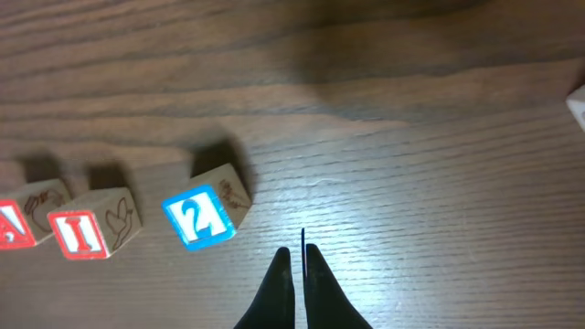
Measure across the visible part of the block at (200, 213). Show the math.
Physical size ≈ 4.0 cm
Opposite edges: (174, 227), (245, 191)
Size in the image = √((245 − 174)² + (227 − 191)²) = 80 px
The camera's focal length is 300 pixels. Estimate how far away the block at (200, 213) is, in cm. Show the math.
Distance = focal length × physical size / size in the image = 300 × 4.0 / 80 = 15.0 cm
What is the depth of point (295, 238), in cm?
17.2
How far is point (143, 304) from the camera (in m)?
0.210
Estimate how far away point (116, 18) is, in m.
0.150
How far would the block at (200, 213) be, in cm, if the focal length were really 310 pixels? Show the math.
Distance = focal length × physical size / size in the image = 310 × 4.0 / 80 = 15.5 cm
